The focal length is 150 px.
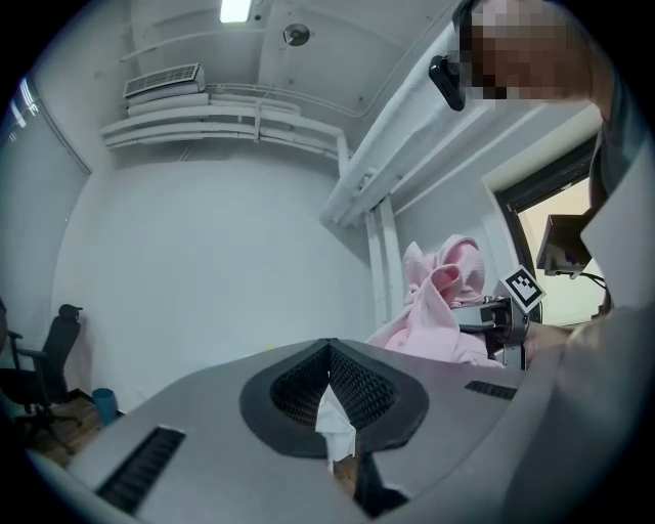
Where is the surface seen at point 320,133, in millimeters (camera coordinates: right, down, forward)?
(-76, -1292, 1273)

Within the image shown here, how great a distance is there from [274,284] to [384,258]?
33.56 inches

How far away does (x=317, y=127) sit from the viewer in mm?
1119

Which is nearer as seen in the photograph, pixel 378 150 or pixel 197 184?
pixel 378 150

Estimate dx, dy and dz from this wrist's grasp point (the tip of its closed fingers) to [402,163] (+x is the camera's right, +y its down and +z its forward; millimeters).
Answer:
(421, -632, 642)

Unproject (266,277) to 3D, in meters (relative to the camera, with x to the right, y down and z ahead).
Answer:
(-0.476, 0.115, 1.139)

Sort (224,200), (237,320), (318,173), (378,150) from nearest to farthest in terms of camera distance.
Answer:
(378,150)
(237,320)
(224,200)
(318,173)

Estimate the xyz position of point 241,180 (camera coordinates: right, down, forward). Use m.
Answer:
(-0.827, -0.781, 1.247)

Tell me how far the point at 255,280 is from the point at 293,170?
118.5 centimetres

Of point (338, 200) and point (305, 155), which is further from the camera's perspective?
point (305, 155)

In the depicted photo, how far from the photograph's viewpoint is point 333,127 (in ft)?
3.748

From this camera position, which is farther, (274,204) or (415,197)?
(274,204)

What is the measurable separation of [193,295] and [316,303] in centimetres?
95.4

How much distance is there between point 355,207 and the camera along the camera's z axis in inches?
46.96

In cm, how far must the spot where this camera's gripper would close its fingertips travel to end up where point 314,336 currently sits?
117.6

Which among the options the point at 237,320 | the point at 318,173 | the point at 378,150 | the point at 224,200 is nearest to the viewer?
the point at 378,150

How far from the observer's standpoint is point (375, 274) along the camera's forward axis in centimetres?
112.5

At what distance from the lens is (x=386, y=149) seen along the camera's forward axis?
74.5cm

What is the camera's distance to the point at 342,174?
3.501 feet

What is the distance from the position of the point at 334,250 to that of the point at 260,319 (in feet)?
2.773

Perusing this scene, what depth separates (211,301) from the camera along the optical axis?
3.136 ft

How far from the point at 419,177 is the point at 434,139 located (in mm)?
410

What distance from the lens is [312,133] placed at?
1.268m

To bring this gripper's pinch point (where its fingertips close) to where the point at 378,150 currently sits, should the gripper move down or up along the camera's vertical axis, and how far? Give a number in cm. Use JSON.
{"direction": "up", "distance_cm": 69.5}

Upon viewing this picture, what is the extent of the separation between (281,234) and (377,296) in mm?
906

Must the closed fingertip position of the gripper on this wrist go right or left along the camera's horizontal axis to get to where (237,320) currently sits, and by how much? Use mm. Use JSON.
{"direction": "left", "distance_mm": 667}

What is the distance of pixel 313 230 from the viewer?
1373mm
